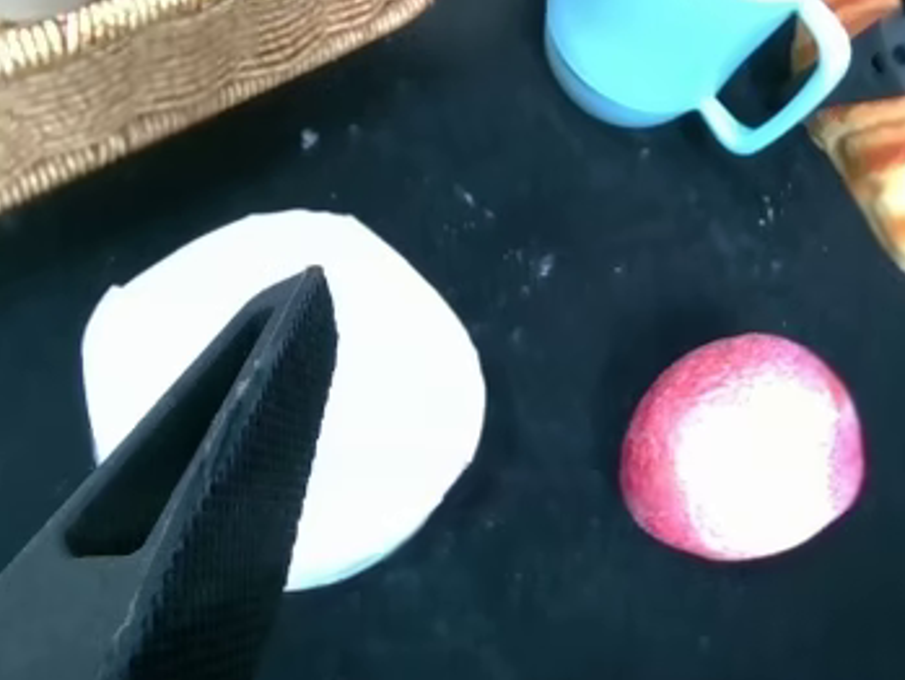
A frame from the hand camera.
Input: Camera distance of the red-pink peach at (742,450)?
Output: Around 23.3 cm
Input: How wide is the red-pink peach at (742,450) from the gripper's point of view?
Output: Around 7.5 cm
